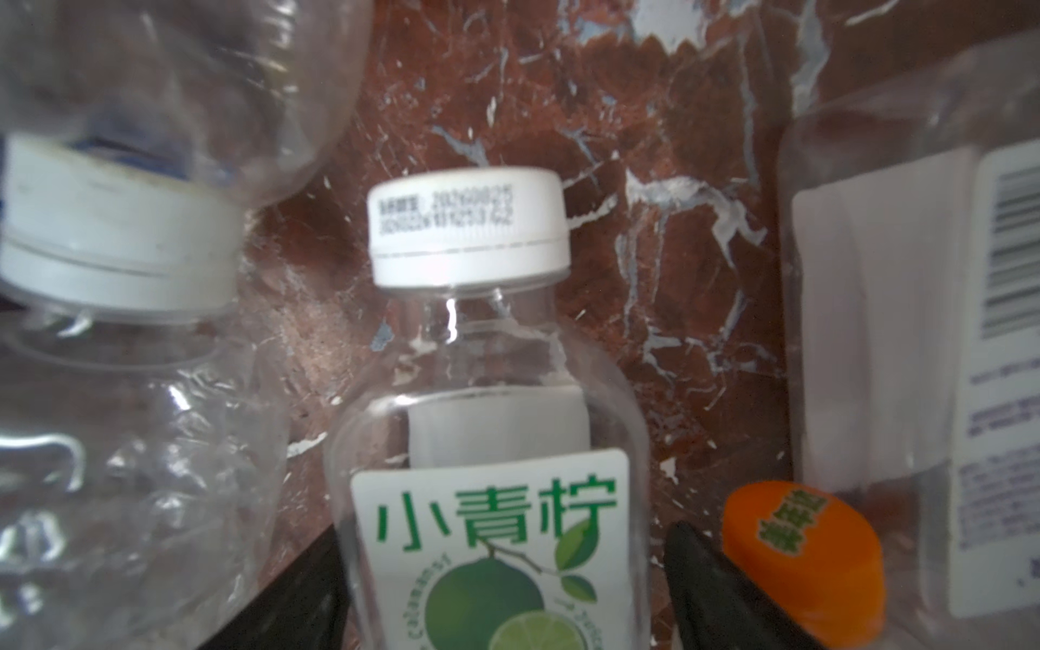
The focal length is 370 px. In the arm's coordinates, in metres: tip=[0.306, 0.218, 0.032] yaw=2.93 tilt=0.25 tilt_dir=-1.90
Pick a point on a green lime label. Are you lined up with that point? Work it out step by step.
Green lime label: at (489, 507)
Spot straight below the gripper: (499, 478)
Offset right in the picture ≈ -0.003 m
Offset up in the picture ≈ 0.026 m, ignoring height (the point only appears below the landing spot because of the viewpoint)
Picture right, in the arm's axes = (cos(yaw), sin(yaw)) = (cos(2.93), sin(2.93)) = (-0.978, 0.210)
Picture up, in the arm's axes = (-sin(yaw), cos(yaw)) = (-0.210, -0.978)
Move = offset right × picture right + offset up × picture up = -0.003 × (-0.978, 0.210) + 0.026 × (-0.210, -0.978) = (-0.003, -0.026) m
New position = tip + move = (0.306, 0.218) + (-0.003, -0.026) = (0.303, 0.192) m
Distance to move = √((-0.003)² + (-0.026)²) = 0.026 m
Lined up (within 0.02 m)? 0.026 ≥ 0.02, so no
